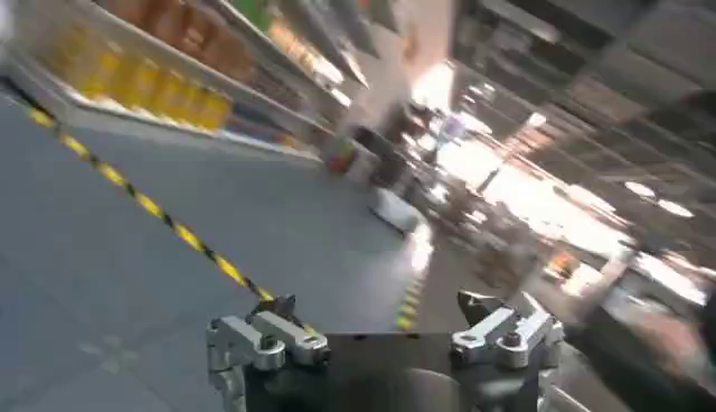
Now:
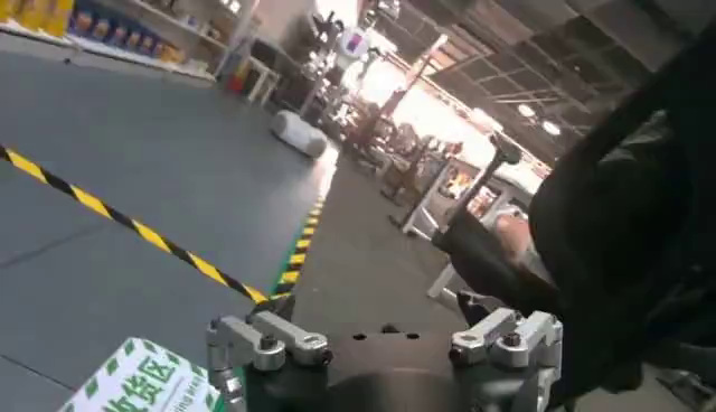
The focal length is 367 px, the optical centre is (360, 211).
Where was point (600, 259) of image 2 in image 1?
out of view
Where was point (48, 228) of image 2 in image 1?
[206, 295]
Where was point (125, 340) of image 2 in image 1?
out of view
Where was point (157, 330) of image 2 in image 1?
hidden
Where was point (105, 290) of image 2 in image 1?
hidden
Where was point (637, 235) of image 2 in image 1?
out of view
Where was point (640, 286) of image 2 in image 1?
out of view
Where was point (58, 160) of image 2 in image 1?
[211, 234]
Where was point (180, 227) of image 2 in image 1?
[301, 300]
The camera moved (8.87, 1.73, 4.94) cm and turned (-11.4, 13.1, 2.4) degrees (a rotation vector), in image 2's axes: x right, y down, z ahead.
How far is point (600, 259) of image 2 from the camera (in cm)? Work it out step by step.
Match in image 1: out of view, so can't triangulate
Estimated depth ≈ 52.1 cm
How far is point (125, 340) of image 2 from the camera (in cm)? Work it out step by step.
Match in image 1: out of view, so can't triangulate
Estimated depth ≈ 63.0 cm
